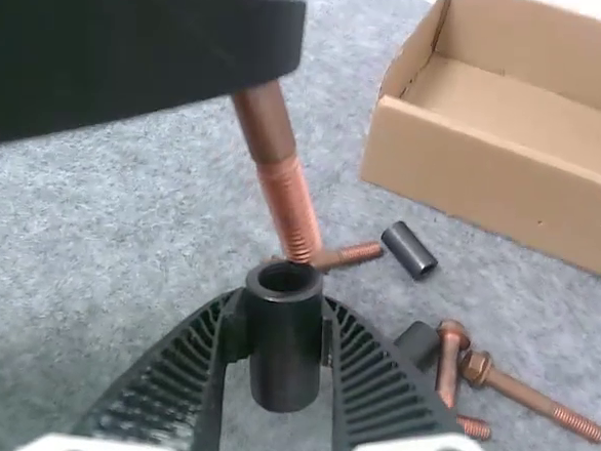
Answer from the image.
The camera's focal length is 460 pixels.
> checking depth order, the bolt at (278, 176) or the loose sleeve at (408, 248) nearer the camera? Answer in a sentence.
The bolt is in front.
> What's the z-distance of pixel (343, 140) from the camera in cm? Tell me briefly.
Estimated at 34.7 cm.
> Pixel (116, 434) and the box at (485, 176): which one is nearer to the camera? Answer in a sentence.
Pixel (116, 434) is closer.
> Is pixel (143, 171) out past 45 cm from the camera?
no
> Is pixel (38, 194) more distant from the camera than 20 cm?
yes
